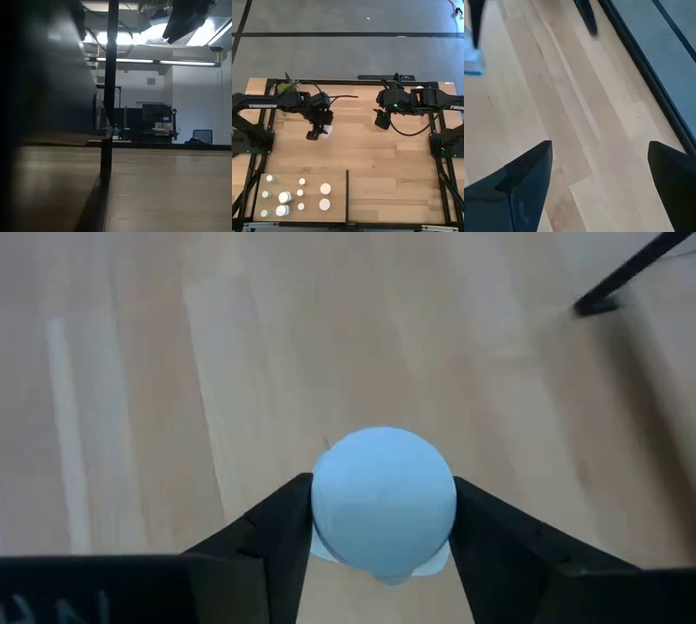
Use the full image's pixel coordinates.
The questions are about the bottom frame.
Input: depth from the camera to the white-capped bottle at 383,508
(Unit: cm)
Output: 9.3 cm
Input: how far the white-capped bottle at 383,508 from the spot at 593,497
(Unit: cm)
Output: 21.4 cm
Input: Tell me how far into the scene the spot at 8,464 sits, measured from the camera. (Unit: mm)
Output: 222 mm
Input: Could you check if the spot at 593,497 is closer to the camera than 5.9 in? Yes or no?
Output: No
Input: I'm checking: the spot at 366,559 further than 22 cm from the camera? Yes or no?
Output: No
